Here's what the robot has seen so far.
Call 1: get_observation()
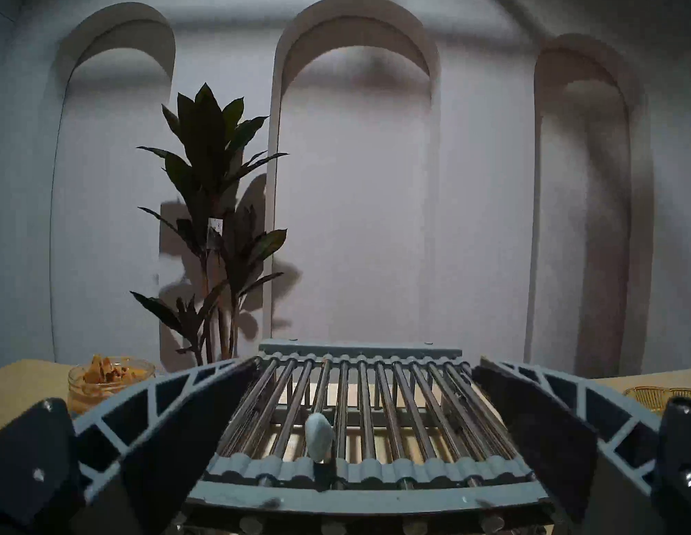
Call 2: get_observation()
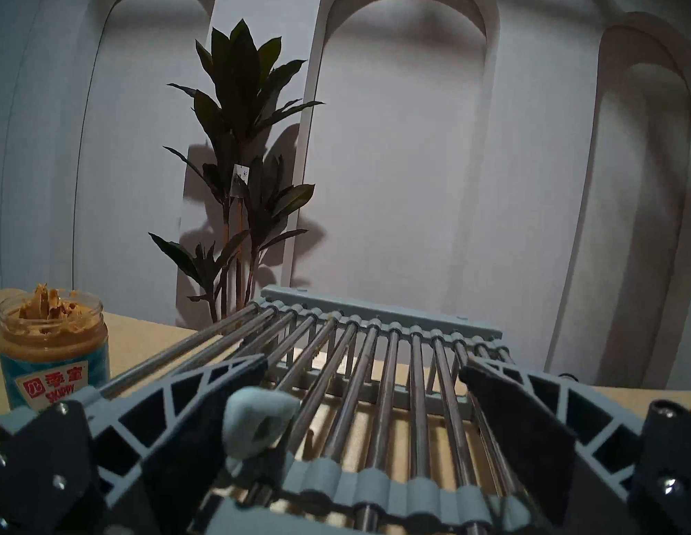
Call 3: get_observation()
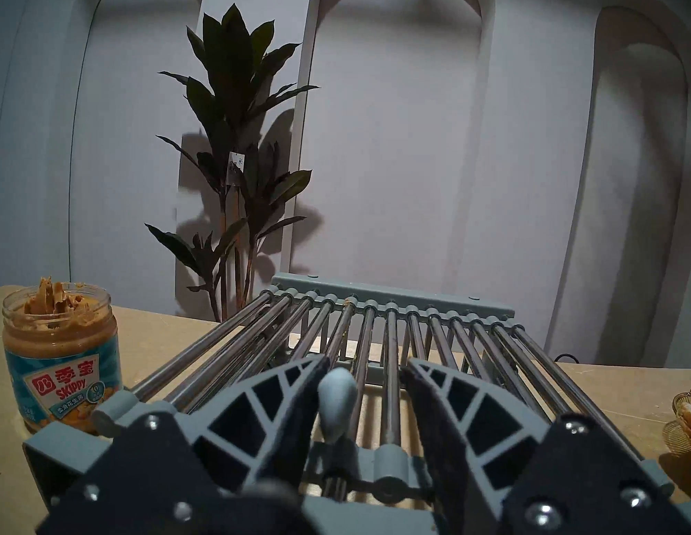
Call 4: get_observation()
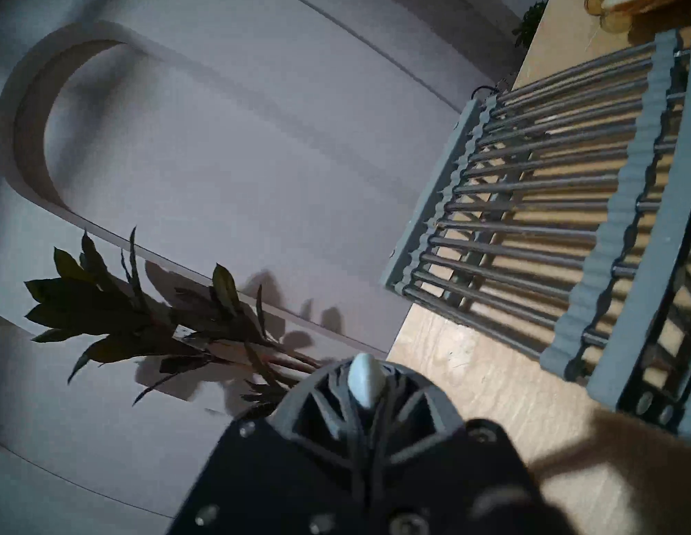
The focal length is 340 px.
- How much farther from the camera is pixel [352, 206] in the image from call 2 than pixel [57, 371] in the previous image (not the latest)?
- 1.47 m
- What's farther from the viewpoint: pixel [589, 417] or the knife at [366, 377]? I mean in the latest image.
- Pixel [589, 417]
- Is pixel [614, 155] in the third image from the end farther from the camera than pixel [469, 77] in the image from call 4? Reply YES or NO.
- NO
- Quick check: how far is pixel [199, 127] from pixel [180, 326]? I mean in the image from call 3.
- 1.32 m
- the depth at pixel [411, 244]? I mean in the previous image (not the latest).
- 1.65 m
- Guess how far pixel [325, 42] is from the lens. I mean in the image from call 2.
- 1.54 m
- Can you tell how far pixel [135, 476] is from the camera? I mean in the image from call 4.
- 1.53 m
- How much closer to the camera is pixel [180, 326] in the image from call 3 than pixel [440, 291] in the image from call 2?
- 1.28 m
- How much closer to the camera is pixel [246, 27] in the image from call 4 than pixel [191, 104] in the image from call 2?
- 0.29 m
